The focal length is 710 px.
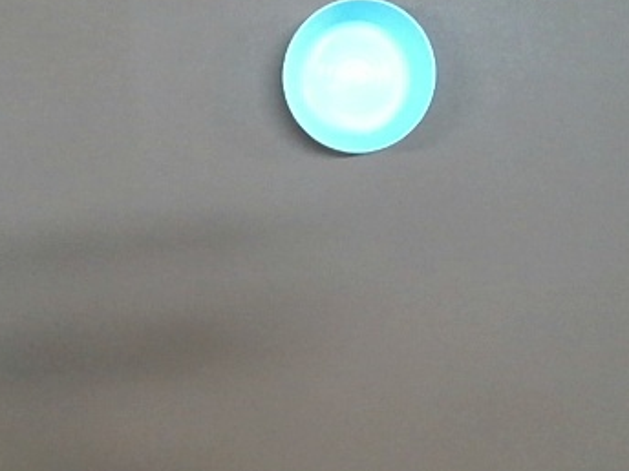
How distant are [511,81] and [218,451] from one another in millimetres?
419

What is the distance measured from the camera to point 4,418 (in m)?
0.640

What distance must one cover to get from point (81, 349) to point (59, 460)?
0.372 feet

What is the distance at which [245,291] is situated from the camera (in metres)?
0.627

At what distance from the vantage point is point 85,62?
59.0 centimetres

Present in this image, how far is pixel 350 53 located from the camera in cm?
59.1

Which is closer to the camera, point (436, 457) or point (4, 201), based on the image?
point (4, 201)

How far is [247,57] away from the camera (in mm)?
593

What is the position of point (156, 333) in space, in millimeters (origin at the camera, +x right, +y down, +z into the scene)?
(-143, 88, 631)

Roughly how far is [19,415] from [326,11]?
0.454 metres

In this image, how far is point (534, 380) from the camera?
25.55 inches

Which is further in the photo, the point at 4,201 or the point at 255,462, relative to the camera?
the point at 255,462

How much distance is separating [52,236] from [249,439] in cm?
25.7

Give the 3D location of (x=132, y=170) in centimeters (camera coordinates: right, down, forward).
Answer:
(-15.8, -5.6, 60.6)

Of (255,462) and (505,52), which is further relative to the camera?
(255,462)

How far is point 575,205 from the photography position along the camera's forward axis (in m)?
0.623

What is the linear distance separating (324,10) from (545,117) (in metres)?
0.208

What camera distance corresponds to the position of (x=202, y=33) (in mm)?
589

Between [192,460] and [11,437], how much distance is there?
17.2cm

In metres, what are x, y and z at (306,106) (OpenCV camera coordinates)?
(-0.008, -0.107, 0.591)

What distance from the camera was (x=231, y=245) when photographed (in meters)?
0.620
